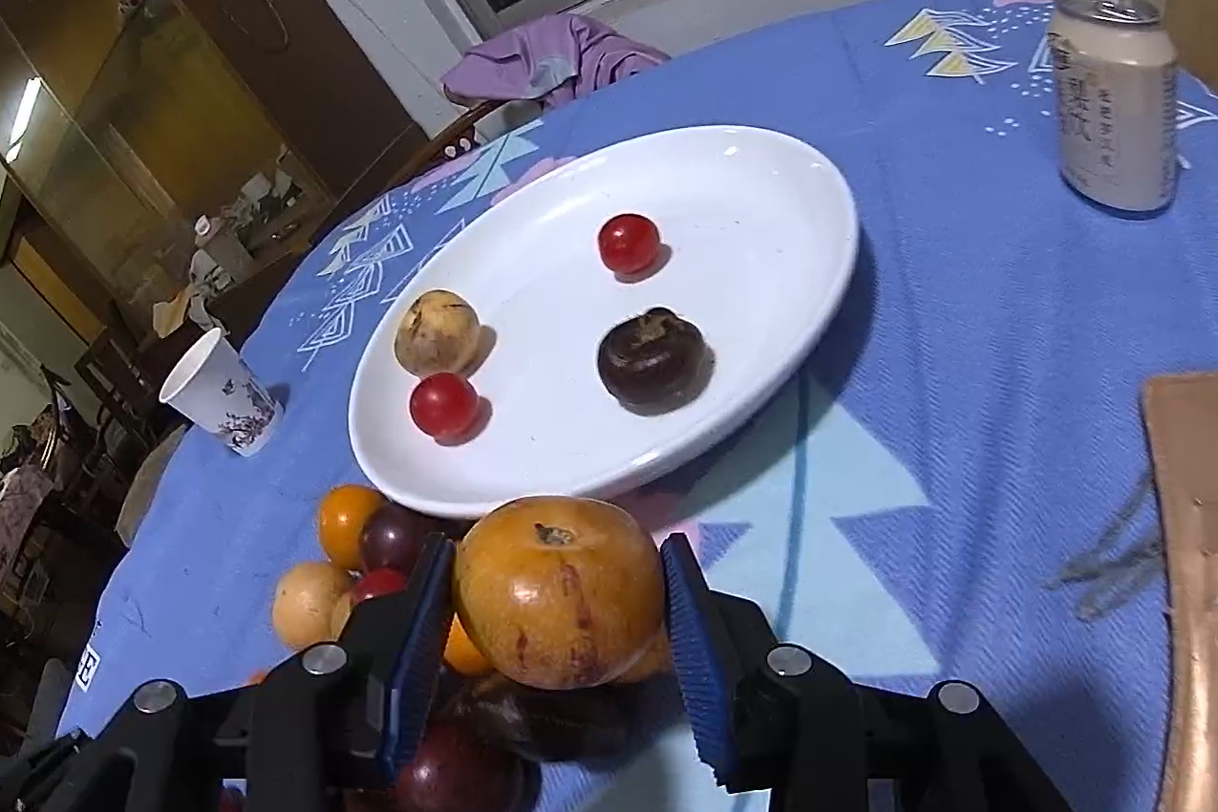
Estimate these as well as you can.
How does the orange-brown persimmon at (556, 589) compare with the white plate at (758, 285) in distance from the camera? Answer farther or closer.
Closer.
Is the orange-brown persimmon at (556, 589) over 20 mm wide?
Yes.
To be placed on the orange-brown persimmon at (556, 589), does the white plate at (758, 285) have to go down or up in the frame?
Down.
